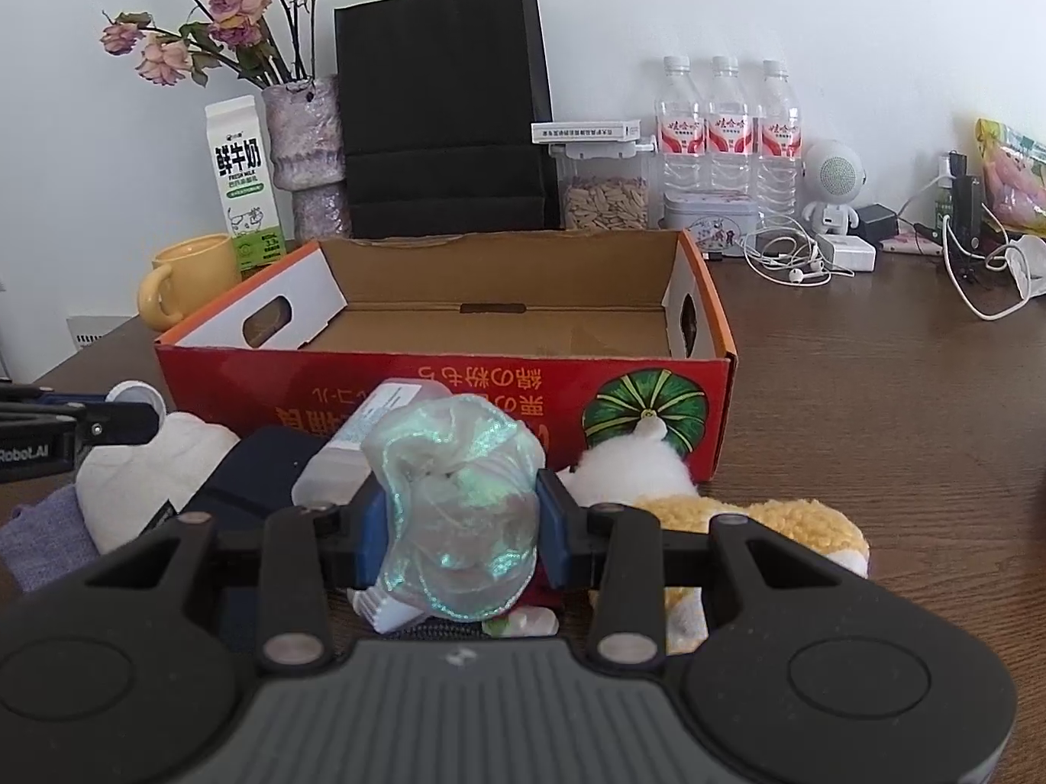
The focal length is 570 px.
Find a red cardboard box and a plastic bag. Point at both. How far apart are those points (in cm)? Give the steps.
Red cardboard box: at (591, 332), depth: about 43.5 cm
Plastic bag: at (455, 466), depth: about 13.0 cm
Offset in the image plane: about 10.9 cm
Depth offset = 43.5 - 13.0 = 30.5 cm
Straight-line distance = sqrt(offset in the image plane^2 + depth offset^2) = sqrt(10.9^2 + 30.5^2) = 32.4 cm
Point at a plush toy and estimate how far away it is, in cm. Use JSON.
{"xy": [637, 470], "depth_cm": 20.6}
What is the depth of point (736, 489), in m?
0.256
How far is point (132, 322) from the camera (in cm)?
60.5
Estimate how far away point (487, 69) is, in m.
0.594
